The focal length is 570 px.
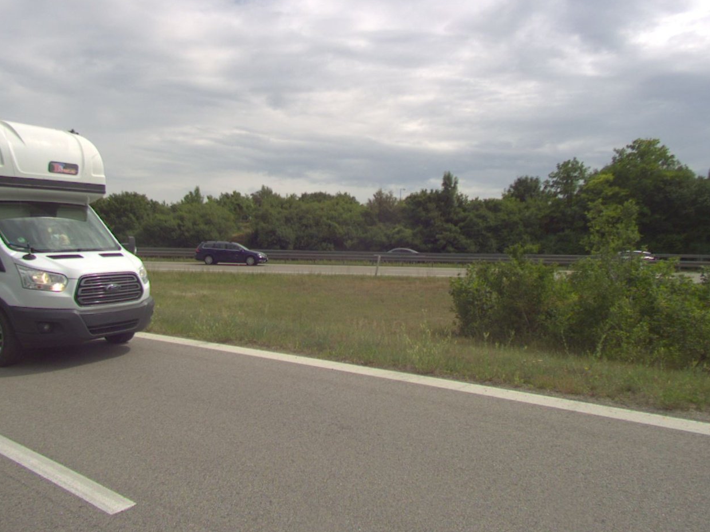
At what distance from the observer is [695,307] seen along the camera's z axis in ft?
39.3

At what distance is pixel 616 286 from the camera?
1284 centimetres

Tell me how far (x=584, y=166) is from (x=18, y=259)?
6220cm

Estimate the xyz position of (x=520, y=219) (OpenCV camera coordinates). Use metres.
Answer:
(16.46, -4.62, 59.66)

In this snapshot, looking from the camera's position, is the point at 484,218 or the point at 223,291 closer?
the point at 223,291

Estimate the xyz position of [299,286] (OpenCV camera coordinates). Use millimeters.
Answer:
(-2401, 838, 24509)

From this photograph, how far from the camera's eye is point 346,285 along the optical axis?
25.4 metres

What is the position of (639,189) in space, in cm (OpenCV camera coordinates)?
(2753, -742, 5888)

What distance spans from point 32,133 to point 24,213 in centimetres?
119

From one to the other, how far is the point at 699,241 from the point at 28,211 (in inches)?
2467

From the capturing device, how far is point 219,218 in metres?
61.9

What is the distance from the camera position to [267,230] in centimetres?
5803

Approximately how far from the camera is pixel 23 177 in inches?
289

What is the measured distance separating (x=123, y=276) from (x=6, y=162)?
2.14 metres

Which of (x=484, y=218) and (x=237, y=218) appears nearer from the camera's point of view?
(x=484, y=218)

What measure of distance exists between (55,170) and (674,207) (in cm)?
6240

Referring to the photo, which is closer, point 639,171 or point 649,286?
point 649,286

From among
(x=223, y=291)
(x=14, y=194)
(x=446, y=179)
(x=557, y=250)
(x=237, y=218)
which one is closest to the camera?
(x=14, y=194)

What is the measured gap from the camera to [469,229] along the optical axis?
59.1 metres

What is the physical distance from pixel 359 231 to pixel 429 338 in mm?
46170

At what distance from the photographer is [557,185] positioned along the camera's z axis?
6146 cm

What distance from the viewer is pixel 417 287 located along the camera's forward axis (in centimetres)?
2519

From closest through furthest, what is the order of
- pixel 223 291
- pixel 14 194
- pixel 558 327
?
pixel 14 194 < pixel 558 327 < pixel 223 291
